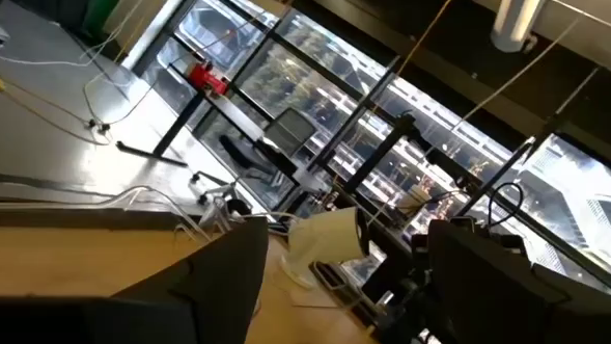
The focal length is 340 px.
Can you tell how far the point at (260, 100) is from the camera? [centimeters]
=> 416 centimeters.
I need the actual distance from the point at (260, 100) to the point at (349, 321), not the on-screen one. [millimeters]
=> 3724 millimeters.
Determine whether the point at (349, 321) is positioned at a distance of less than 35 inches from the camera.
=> Yep.
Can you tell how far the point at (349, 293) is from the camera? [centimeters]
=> 78 centimeters.
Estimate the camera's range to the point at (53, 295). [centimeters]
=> 30 centimeters.
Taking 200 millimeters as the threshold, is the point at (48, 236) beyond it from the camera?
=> Yep.
